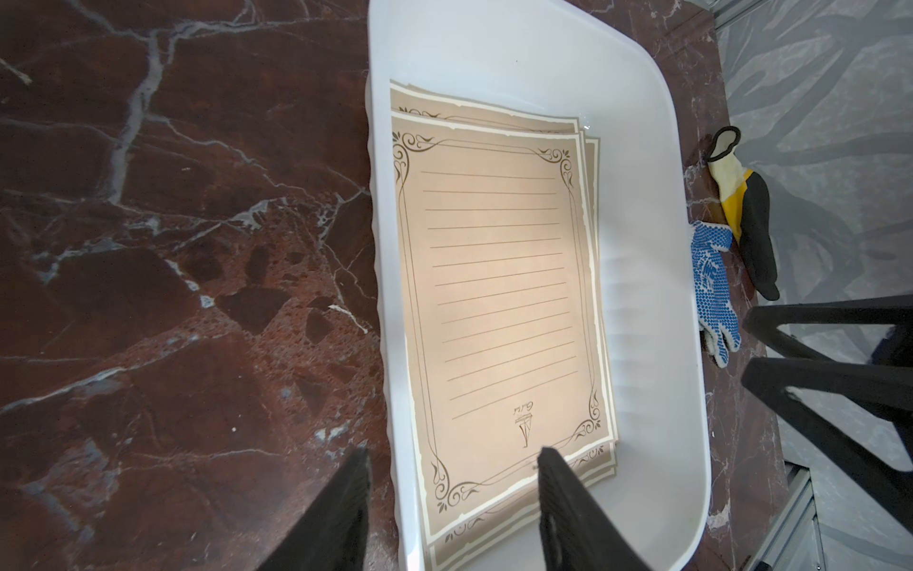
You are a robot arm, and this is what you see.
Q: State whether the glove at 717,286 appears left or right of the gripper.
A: Right
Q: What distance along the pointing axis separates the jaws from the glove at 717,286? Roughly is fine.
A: 0.29 metres
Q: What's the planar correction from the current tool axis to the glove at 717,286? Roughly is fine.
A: 0.32 metres right, then 0.09 metres down
